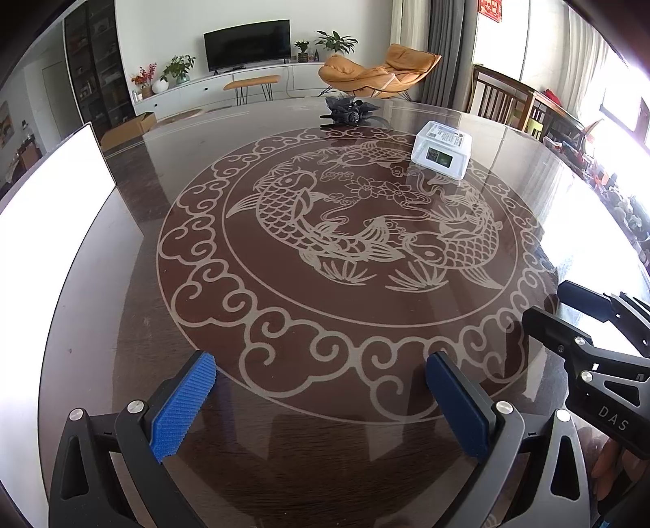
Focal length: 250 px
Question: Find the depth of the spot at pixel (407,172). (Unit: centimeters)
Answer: 21.6 cm.

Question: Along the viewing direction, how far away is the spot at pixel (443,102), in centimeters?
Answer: 178.0 cm.

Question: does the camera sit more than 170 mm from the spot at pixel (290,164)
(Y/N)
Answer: Y.

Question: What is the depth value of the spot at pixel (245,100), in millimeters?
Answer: 1915 mm.

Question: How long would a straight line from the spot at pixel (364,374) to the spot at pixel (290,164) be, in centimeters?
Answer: 19.7 cm.

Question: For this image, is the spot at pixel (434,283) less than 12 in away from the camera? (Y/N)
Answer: Y.

